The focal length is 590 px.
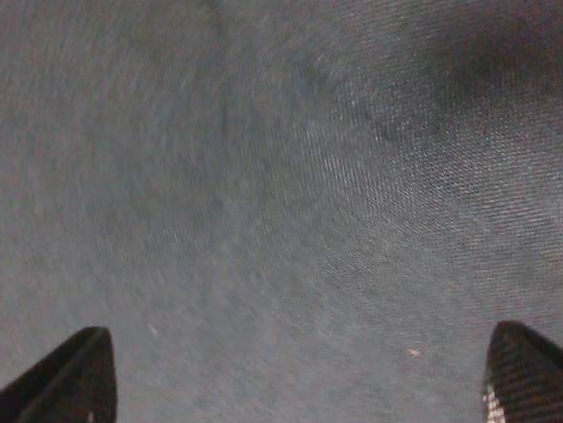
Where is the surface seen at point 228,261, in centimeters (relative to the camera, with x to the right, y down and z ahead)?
(-2.6, 2.5, 29.0)

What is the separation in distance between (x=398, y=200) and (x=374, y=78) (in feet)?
0.174

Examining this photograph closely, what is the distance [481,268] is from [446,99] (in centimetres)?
7.5

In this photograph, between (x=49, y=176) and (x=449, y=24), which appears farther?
(x=49, y=176)

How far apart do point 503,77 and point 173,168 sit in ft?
0.484

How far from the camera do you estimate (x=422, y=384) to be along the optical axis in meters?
0.288

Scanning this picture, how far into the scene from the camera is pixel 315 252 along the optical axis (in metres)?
0.277

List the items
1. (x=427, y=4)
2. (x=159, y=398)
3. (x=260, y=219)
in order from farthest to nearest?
1. (x=159, y=398)
2. (x=260, y=219)
3. (x=427, y=4)

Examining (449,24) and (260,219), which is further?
(260,219)

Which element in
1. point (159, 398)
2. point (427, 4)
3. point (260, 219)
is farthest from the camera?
point (159, 398)

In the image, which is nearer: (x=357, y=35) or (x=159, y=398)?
(x=357, y=35)

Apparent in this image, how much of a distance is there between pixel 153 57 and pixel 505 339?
8.15 inches

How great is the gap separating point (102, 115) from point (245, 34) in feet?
0.265

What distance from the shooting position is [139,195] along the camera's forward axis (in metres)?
0.290

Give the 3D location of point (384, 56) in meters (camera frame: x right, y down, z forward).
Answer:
(0.041, -0.062, 0.239)

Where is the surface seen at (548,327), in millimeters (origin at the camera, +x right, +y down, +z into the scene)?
(116, 51, 262)

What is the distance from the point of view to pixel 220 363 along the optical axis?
313 millimetres

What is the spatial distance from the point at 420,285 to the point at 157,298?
0.439ft

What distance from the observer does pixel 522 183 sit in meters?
0.244

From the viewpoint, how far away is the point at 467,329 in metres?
0.272

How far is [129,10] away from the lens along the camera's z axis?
0.259 meters

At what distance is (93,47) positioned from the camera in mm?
269

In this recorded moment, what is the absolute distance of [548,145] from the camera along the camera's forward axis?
0.775ft
